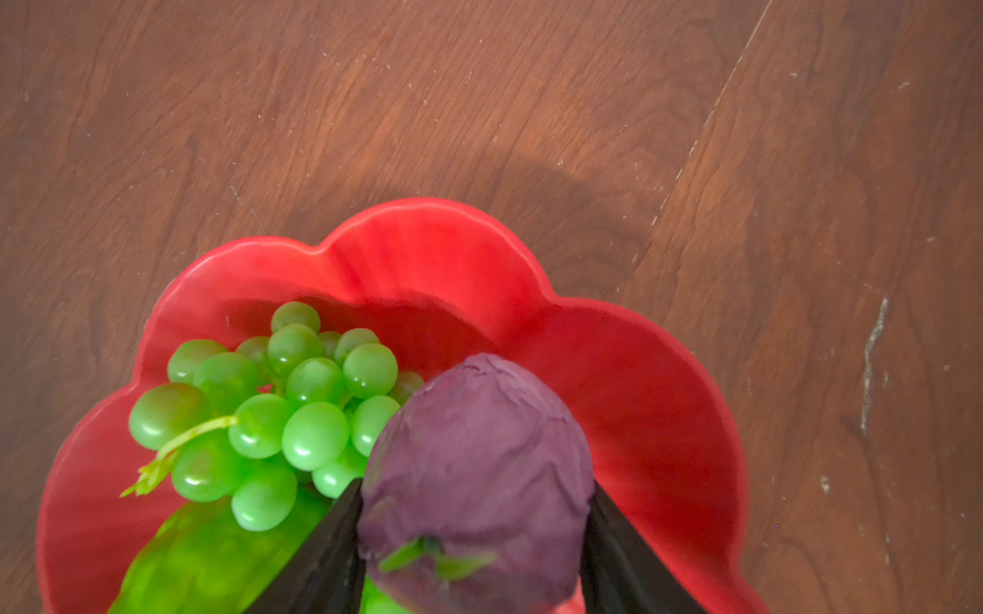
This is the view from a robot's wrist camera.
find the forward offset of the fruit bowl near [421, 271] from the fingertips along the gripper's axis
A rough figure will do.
That'd be 0.07 m.
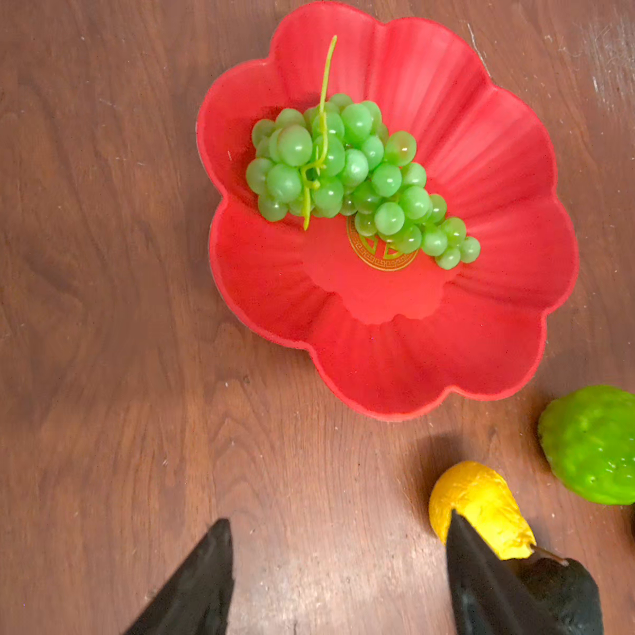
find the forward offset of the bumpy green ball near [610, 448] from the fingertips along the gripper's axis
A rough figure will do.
That'd be 0.11 m.
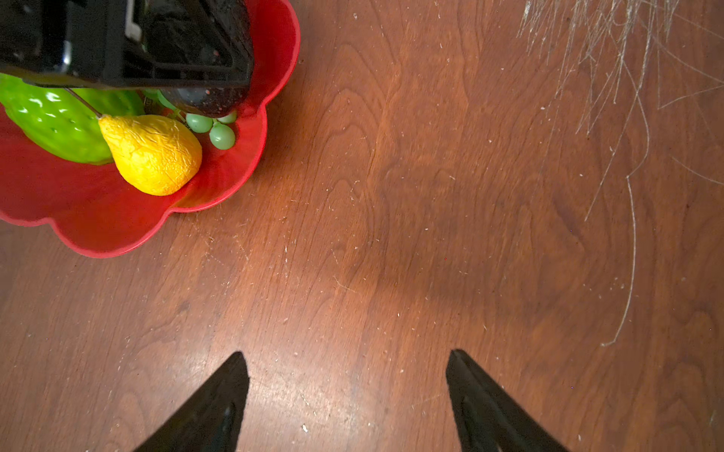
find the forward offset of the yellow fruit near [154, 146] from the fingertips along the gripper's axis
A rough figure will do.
That'd be 0.12 m.
